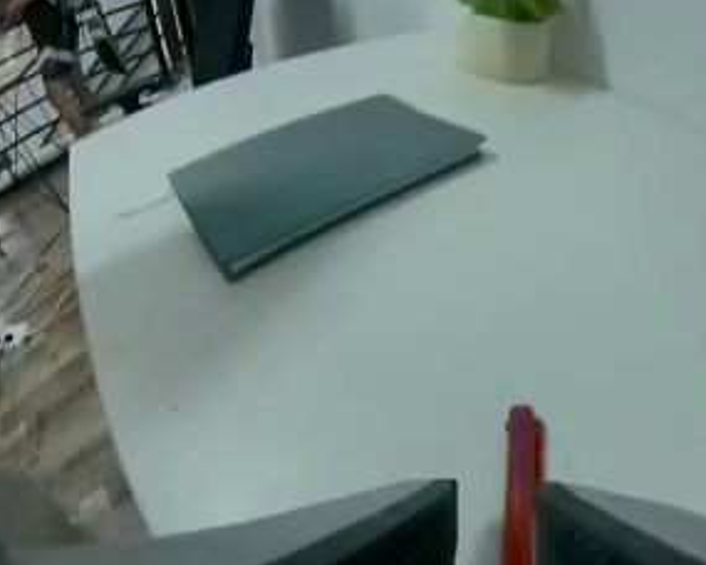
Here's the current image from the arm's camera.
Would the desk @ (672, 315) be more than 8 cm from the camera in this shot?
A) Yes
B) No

A) Yes

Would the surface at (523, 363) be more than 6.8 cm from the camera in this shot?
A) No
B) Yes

B) Yes

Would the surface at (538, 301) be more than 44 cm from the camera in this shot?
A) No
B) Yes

A) No

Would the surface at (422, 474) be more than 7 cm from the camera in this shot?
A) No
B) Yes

B) Yes

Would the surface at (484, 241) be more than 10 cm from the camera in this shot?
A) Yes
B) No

A) Yes

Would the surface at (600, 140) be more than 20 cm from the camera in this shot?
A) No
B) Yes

B) Yes

